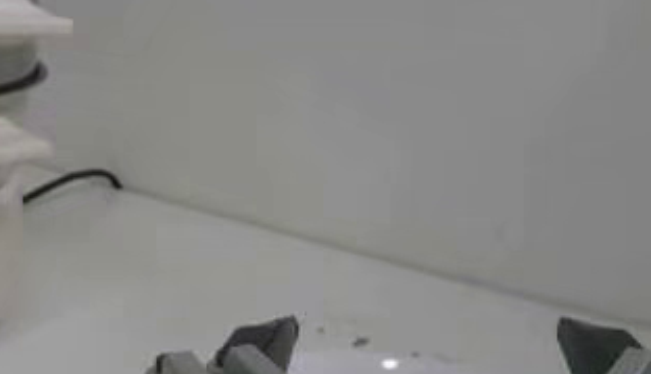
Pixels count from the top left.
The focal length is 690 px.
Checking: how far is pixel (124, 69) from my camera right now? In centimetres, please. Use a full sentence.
The distance from the camera to pixel (124, 69) is 67.1 centimetres.

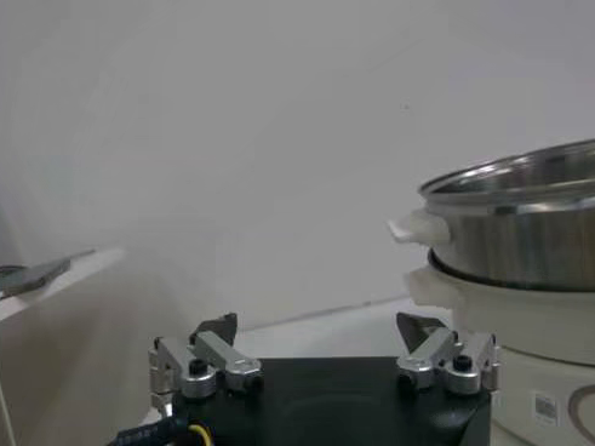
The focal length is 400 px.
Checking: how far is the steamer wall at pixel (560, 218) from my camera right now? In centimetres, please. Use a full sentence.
The distance from the camera to the steamer wall at pixel (560, 218) is 25.3 centimetres.

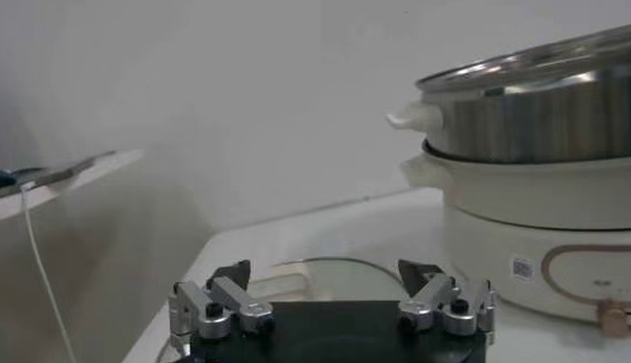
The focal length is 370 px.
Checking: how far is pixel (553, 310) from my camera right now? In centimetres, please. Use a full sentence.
The distance from the camera to pixel (553, 310) is 30.6 centimetres.

